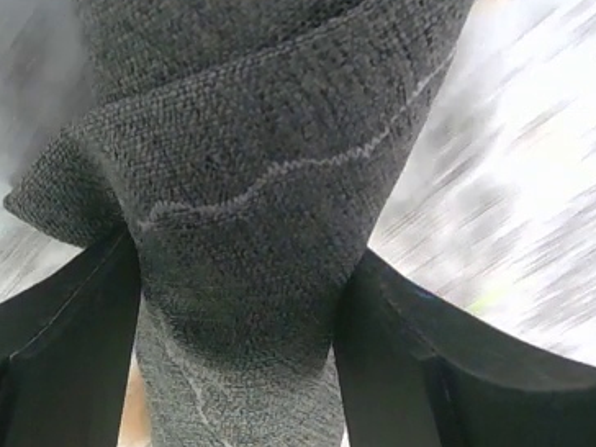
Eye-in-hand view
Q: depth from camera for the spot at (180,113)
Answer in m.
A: 0.096 metres
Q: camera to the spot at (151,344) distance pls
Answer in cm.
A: 14.1 centimetres
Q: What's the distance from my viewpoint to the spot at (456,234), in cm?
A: 17.2 centimetres
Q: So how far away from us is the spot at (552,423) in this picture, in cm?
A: 4.9 centimetres
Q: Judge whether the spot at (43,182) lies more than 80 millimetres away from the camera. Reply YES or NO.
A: YES
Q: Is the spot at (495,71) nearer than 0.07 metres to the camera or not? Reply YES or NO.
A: NO
